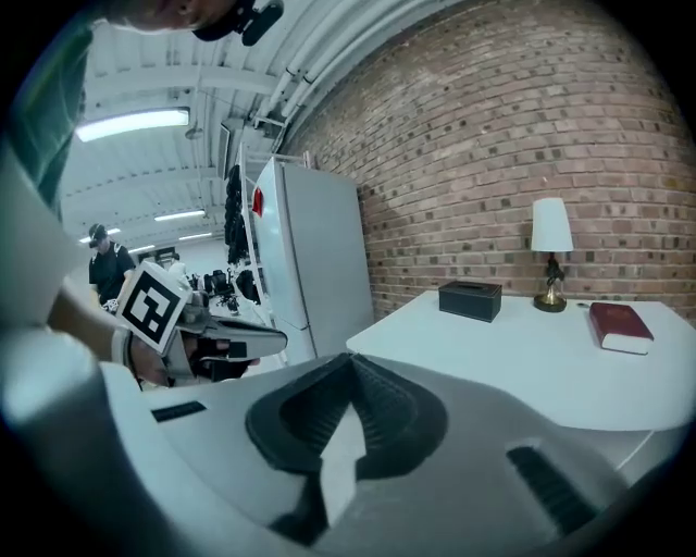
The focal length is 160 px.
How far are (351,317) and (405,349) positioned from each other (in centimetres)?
59.7

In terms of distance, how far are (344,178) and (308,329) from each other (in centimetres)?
89.2

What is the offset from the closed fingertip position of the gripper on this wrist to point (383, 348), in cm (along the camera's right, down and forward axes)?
(10.1, 15.4, 32.5)

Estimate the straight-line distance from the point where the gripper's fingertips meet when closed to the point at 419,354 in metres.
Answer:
0.358

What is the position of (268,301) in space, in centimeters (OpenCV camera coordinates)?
(-60.7, 20.5, 115.0)

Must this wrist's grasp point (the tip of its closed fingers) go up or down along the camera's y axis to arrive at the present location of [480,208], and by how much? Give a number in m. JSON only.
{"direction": "up", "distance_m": 0.343}

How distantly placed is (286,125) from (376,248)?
172.2cm

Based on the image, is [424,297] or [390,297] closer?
[424,297]

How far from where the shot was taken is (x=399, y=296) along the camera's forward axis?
3.336 feet

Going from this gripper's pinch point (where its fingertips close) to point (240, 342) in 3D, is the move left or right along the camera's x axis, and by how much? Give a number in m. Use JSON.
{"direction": "left", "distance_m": 0.112}

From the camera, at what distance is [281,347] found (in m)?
0.191

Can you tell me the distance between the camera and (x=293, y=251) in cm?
73.7

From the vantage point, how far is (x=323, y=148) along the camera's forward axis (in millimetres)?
1256

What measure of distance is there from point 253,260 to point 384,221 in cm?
93.0

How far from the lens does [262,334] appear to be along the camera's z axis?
17.5 cm

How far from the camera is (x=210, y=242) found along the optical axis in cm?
522.4

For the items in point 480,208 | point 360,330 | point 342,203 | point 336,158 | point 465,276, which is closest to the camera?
point 480,208

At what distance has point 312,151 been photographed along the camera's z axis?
1.382m

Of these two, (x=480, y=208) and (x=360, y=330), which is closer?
(x=480, y=208)

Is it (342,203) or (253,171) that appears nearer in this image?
(342,203)

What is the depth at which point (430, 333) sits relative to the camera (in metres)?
0.457

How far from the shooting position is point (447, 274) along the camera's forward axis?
0.766 metres

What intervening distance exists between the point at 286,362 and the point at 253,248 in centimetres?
94.0

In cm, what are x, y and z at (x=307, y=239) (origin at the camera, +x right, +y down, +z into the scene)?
(-20.6, -16.8, 78.1)

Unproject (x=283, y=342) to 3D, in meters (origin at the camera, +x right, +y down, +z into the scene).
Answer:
(-0.084, 0.086, 0.193)

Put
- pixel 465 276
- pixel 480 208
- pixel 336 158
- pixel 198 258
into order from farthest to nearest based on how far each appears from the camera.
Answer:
pixel 198 258 → pixel 336 158 → pixel 465 276 → pixel 480 208

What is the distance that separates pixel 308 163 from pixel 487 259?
5.095 ft
